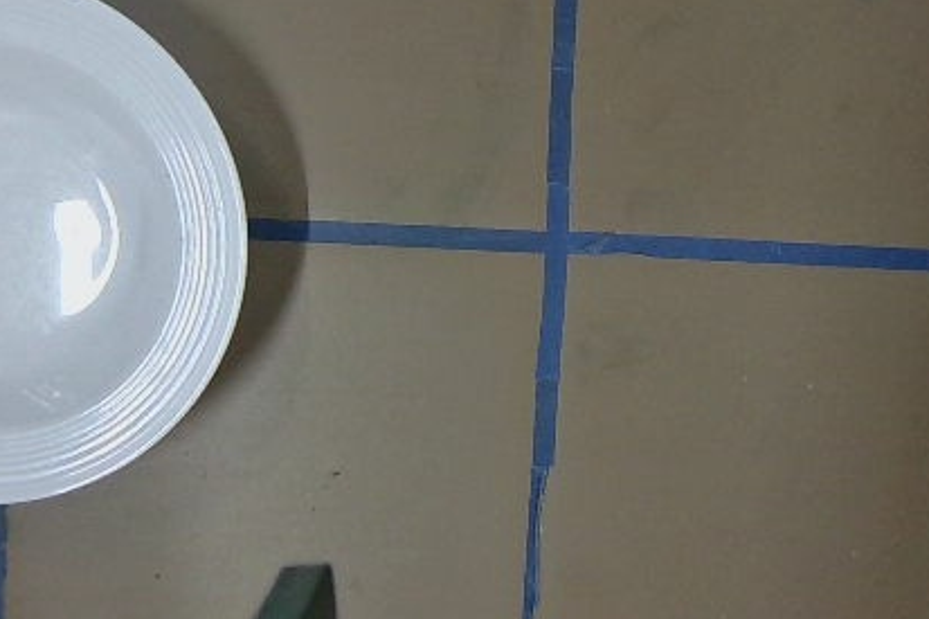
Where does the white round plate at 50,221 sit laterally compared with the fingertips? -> Around 242 mm to the left.
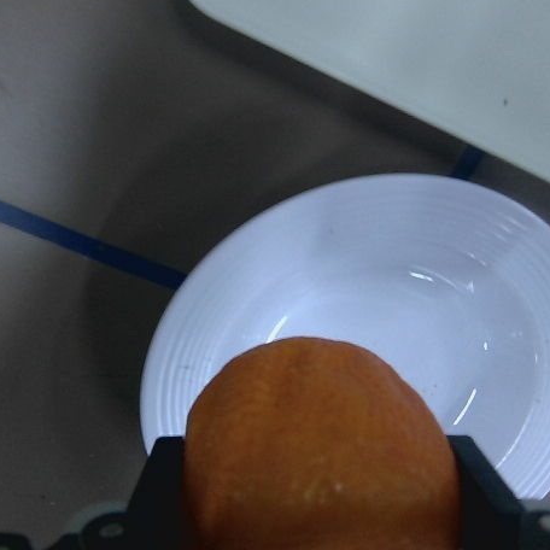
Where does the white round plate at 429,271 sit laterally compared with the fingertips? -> Around 63 mm to the right.
